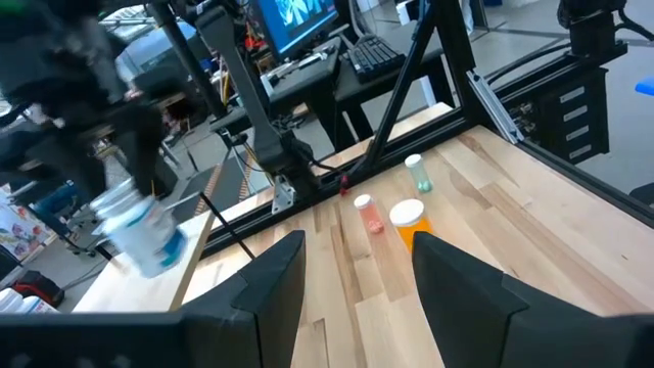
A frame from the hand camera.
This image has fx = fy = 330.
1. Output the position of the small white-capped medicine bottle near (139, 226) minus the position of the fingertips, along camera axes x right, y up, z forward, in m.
[-0.170, -0.014, 0.167]
